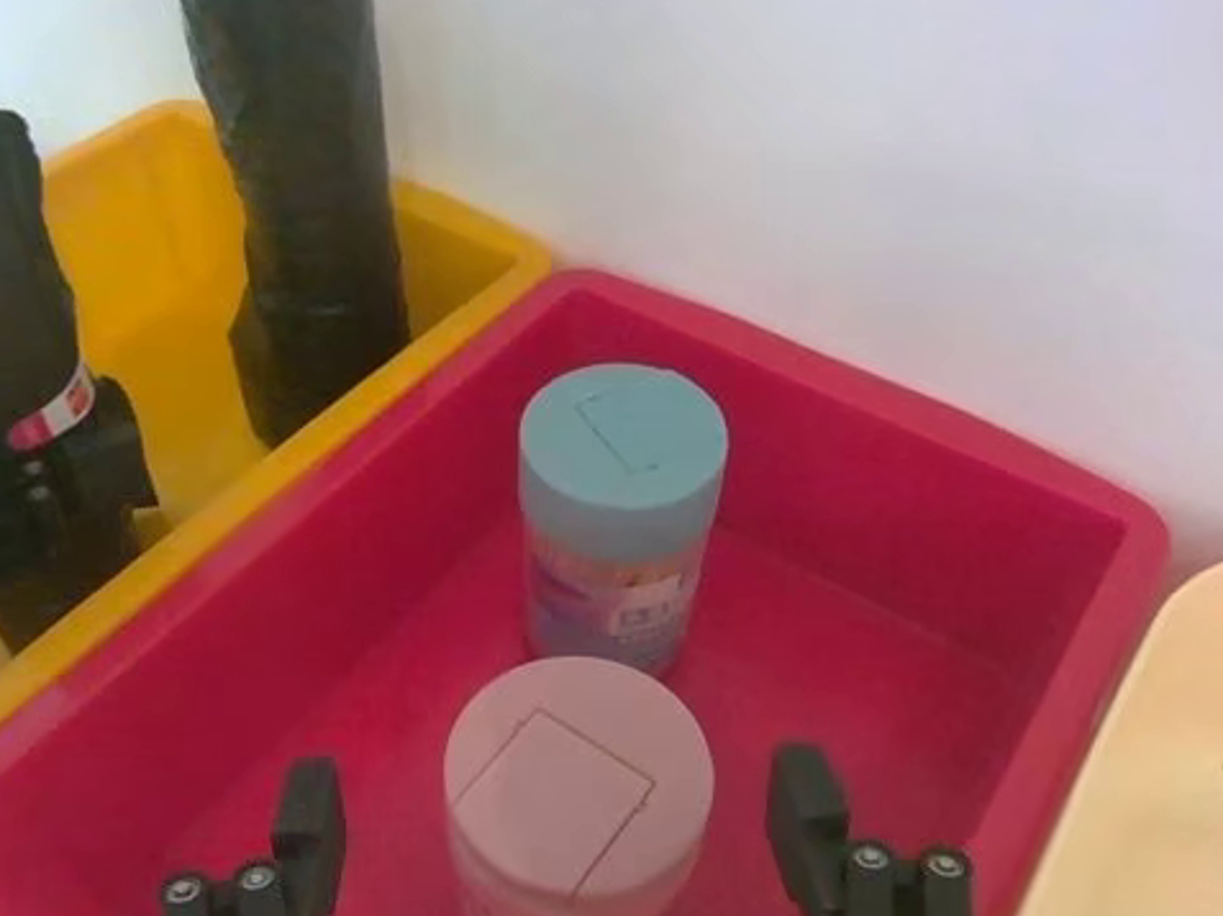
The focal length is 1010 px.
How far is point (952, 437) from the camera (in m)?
0.255
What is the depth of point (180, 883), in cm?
14.5
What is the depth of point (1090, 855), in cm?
25.4
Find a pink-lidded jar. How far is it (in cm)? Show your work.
Position in the image: (575, 827)
Edges: (447, 821), (708, 821)
Apparent span = 708 - 447 = 261 px
Real span ~ 4.5 cm
Depth = focal length * real span / apparent span = 1010 * 4.5 / 261 = 17.4 cm
